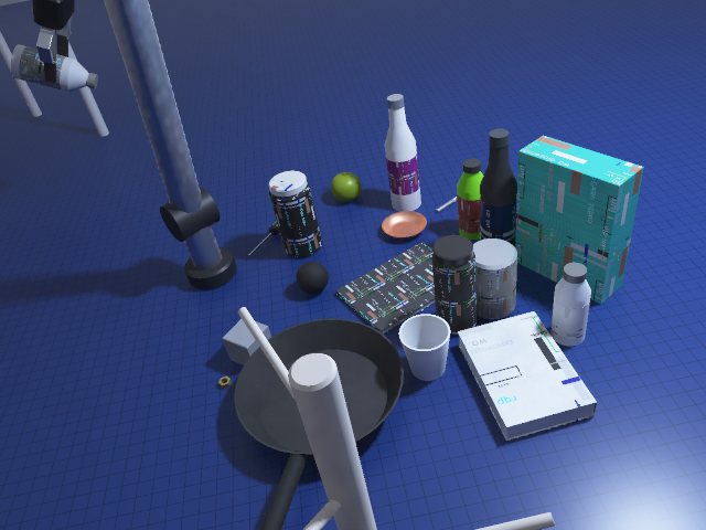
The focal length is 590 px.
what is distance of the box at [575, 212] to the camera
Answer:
~34.3 inches
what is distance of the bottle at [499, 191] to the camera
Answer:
~37.5 inches
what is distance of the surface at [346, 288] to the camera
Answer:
~40.4 inches
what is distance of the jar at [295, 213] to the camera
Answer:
~41.8 inches
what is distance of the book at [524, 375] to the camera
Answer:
~31.7 inches
